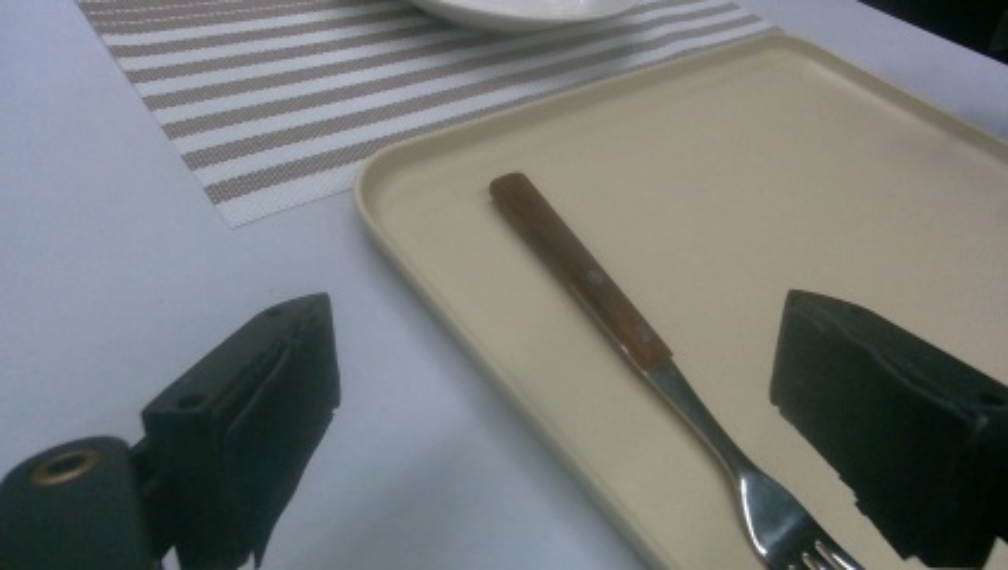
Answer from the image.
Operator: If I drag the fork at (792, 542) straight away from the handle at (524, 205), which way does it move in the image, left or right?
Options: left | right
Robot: right
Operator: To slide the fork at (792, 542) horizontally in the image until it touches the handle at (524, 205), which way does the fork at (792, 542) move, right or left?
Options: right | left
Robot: left
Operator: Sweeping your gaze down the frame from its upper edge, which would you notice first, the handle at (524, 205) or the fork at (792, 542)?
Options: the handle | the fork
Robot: the handle
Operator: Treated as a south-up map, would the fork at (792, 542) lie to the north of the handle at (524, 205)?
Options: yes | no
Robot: yes
